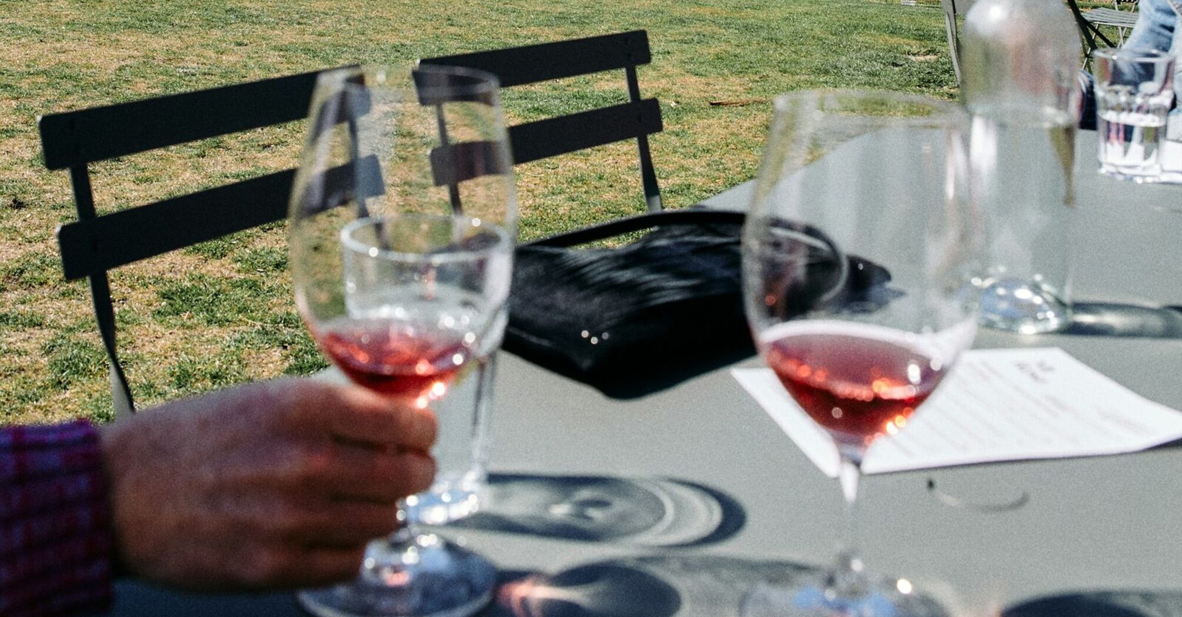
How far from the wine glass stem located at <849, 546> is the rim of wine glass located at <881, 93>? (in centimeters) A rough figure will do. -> 18 centimeters
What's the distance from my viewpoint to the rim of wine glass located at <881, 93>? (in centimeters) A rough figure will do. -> 71 centimeters
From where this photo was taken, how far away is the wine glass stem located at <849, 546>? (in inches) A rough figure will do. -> 27 inches
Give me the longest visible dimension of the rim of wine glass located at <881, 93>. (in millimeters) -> 70 millimeters
